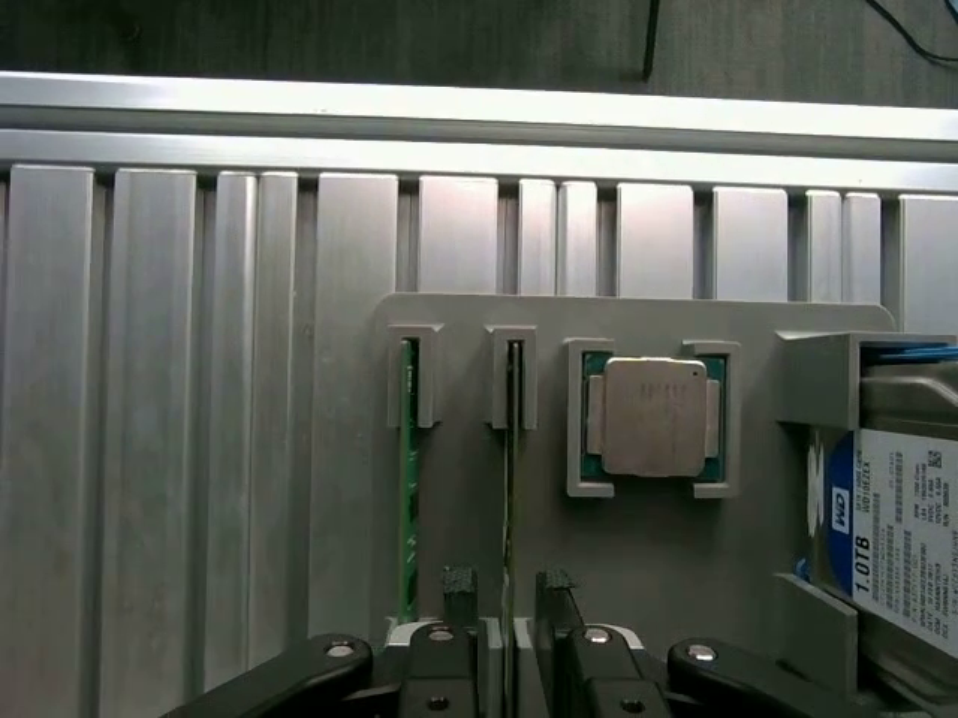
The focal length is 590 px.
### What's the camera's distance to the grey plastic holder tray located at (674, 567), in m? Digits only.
0.228

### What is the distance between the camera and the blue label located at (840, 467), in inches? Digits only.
8.1

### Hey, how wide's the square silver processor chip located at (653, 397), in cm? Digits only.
3.9

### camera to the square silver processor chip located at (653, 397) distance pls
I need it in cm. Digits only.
21.4

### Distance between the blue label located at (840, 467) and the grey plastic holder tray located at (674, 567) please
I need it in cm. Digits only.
7.1

